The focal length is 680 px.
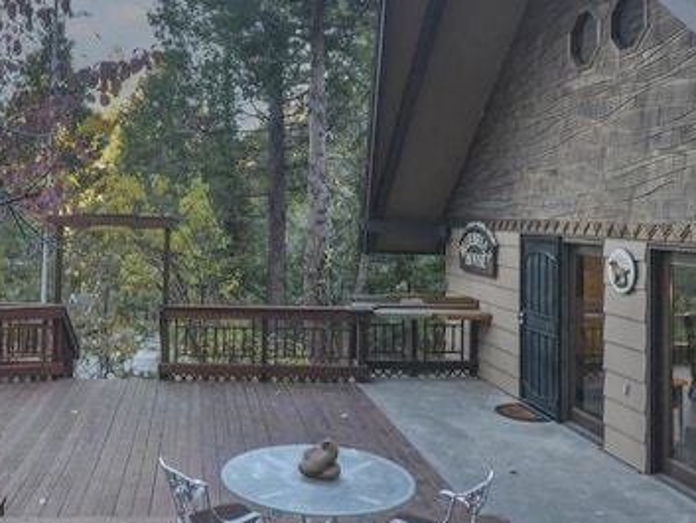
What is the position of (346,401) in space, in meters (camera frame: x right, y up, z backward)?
(-0.05, -1.54, -7.65)

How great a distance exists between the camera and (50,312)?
25.3 ft

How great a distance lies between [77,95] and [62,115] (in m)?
0.09

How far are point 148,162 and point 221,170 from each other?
1514 millimetres

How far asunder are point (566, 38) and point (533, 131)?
3.42 feet

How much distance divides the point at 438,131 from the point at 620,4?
2898mm

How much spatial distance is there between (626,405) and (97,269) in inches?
414

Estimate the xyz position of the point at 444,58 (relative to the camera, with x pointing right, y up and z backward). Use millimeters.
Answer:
(1085, 2355, -7960)

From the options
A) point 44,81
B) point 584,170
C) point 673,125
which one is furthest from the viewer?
point 584,170

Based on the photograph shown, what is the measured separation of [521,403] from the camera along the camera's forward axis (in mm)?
7829

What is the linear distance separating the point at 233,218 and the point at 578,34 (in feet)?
29.7

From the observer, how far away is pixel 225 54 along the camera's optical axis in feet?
42.9

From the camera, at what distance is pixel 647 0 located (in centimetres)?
566

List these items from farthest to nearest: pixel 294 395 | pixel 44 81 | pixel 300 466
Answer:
pixel 294 395, pixel 300 466, pixel 44 81

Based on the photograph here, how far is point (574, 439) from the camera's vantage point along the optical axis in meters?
6.66

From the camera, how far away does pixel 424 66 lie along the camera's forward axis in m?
7.97

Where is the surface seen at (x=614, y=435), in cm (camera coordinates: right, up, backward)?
(222, -147, -621)

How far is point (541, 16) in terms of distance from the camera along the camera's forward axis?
737 centimetres

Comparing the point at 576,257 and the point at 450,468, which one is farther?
the point at 576,257

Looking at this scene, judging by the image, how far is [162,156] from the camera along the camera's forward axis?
44.7 ft

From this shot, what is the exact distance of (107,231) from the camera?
43.5 ft

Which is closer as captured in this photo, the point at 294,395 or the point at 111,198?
the point at 294,395

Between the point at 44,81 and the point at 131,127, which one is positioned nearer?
the point at 44,81
